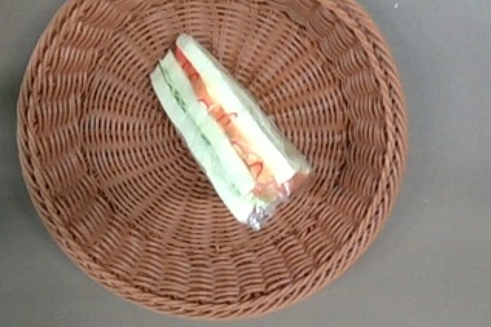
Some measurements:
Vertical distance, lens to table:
0.49 meters
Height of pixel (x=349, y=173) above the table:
0.02 meters
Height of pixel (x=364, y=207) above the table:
0.05 meters
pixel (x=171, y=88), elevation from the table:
0.05 meters
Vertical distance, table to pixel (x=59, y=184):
0.04 meters
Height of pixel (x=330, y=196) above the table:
0.02 meters
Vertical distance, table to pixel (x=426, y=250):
0.00 meters
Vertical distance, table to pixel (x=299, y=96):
0.02 meters
